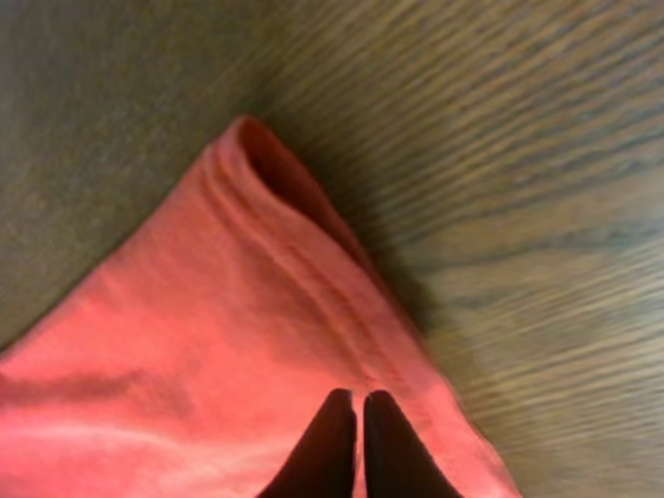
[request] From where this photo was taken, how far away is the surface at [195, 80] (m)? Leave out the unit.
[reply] 0.119
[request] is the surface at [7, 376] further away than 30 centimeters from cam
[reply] Nope.
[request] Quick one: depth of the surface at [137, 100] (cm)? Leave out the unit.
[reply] 12.8
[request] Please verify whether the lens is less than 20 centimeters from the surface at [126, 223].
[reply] Yep.
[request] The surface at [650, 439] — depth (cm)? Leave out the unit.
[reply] 10.1
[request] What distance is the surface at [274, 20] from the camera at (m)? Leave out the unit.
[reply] 0.105
